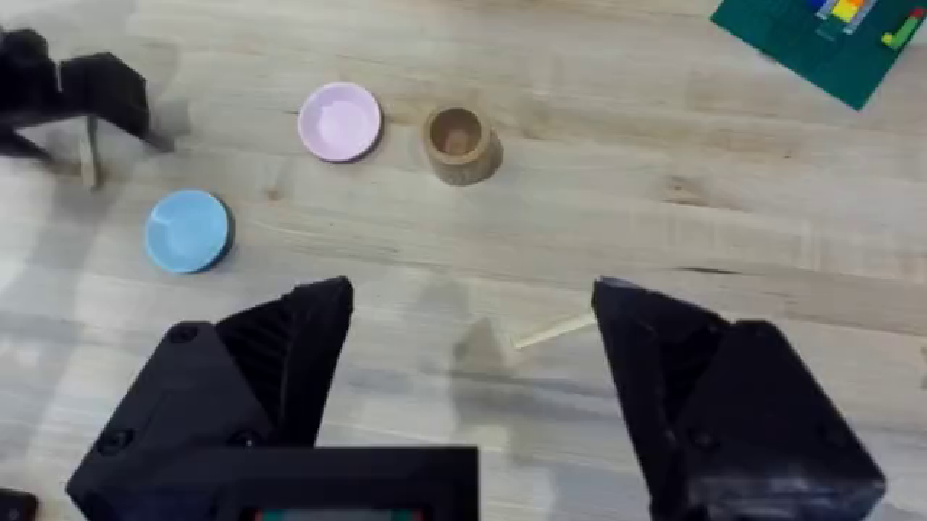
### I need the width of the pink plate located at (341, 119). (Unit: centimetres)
approximately 8.2 cm

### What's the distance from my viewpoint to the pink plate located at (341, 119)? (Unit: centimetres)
approximately 50.7 cm

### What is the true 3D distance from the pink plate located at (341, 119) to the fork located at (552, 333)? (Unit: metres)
approximately 0.282 m

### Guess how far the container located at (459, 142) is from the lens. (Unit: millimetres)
approximately 477 mm

